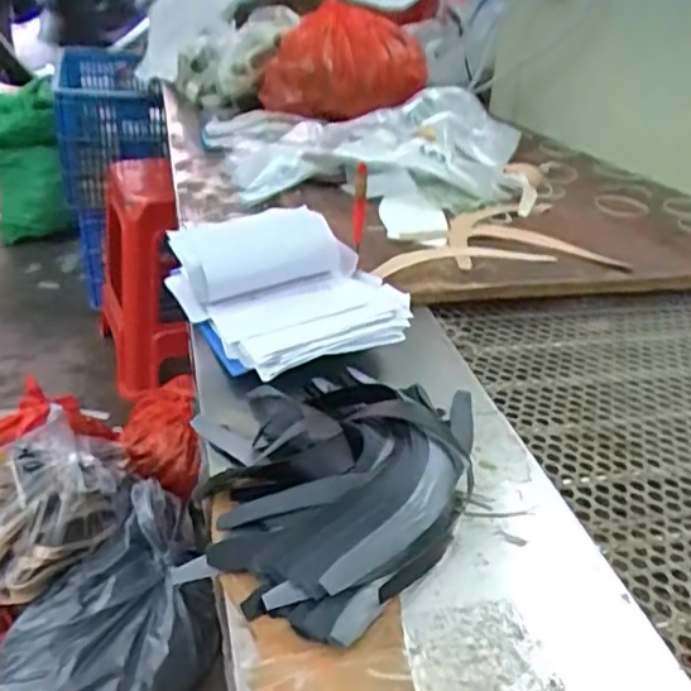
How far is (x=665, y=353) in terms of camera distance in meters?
0.728

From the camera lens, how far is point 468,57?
1304 millimetres

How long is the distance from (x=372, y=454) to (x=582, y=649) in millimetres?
163

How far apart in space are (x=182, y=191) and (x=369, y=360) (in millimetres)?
476

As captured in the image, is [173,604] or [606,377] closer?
[606,377]

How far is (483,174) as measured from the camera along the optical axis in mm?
947

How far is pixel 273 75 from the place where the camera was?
3.720 ft

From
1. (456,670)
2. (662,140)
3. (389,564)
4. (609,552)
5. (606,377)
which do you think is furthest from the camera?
(662,140)

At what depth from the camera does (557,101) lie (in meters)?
1.198

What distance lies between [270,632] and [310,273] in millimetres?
382

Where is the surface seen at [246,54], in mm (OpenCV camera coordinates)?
(-165, -487, 1216)

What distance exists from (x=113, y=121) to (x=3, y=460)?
45.07 inches

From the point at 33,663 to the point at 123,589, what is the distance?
154mm

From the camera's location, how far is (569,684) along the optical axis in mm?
373

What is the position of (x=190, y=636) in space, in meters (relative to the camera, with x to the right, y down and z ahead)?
(-0.239, 0.447, 1.108)

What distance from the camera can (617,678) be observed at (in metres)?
0.378

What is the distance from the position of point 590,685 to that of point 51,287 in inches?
82.25

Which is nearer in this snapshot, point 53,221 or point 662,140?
point 662,140

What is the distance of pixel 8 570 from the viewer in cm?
108.5

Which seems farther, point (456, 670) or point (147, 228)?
point (147, 228)

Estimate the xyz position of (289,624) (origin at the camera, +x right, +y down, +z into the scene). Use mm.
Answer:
(-30, 151, 390)

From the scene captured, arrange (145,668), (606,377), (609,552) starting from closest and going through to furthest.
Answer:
(609,552)
(606,377)
(145,668)

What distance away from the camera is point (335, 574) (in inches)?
15.76
